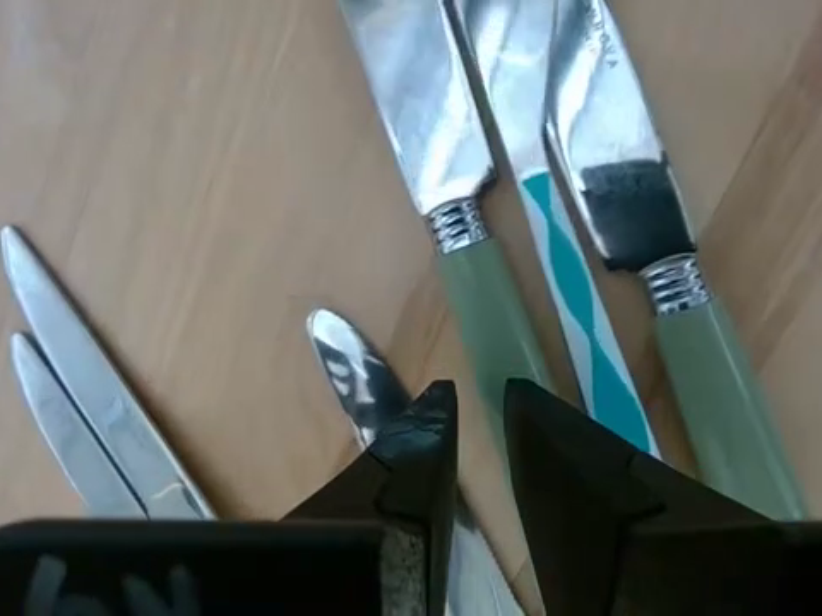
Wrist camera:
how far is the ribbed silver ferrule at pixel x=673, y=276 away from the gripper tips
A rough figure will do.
4 centimetres
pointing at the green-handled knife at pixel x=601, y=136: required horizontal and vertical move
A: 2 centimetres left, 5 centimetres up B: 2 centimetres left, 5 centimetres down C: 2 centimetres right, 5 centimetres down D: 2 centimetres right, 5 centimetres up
D
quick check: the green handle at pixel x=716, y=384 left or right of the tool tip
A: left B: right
B
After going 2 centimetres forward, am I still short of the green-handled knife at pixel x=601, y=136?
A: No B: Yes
A
